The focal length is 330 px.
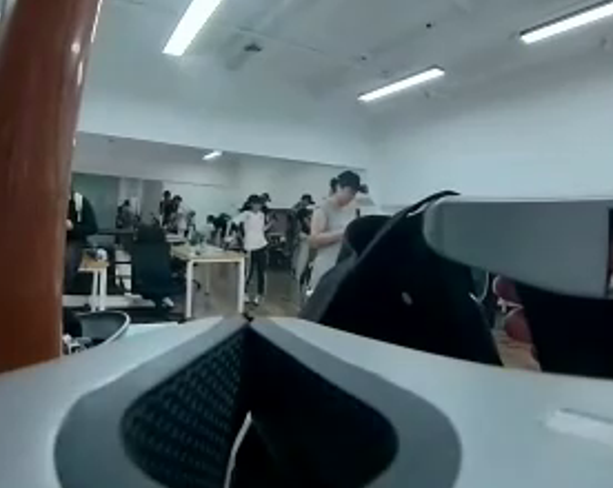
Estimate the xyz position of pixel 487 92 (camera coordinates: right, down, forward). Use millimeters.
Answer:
(2718, -2056, 4359)

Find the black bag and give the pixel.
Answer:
[405, 282]

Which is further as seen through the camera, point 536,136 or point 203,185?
point 203,185

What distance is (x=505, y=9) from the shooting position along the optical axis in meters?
2.827

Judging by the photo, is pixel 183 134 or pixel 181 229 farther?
pixel 181 229

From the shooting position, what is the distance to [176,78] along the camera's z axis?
3.866m

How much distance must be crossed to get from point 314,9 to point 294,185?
327.6cm

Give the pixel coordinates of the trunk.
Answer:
(23, 189)

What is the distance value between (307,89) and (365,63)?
4.007 ft

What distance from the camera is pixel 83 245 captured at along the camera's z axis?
2.615 m

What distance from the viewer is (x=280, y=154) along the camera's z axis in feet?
16.378

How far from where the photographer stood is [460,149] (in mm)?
4772

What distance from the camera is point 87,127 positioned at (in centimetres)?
332.0

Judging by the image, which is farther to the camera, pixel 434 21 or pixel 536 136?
pixel 536 136

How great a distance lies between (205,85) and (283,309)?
3.263 metres

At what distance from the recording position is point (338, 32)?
341.6 centimetres

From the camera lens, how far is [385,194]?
5710 mm

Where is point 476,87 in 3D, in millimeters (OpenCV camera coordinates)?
(2609, -2174, 4456)

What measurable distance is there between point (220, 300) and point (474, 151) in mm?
4232
